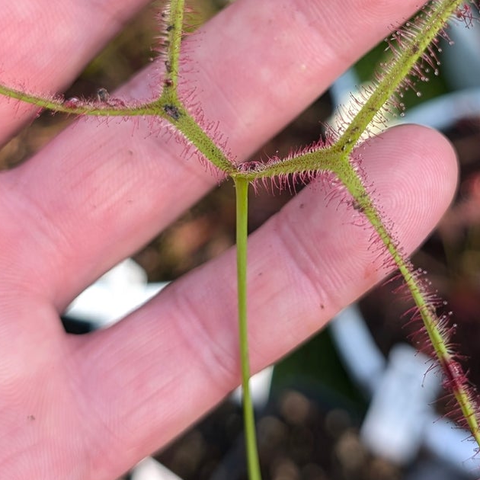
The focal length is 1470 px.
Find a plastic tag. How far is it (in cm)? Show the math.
Position in the image: (401, 407)
Edges: (386, 459), (415, 350)
Size in pixels = √((415 − 386)² + (459 − 350)²) = 113 px
True size ≈ 3.2 cm
Depth = focal length × true size ÷ size in pixels = 1470 × 3.2 ÷ 113 = 41.6 cm
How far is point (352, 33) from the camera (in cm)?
37.5
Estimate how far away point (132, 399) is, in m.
0.358
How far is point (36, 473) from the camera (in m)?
0.339
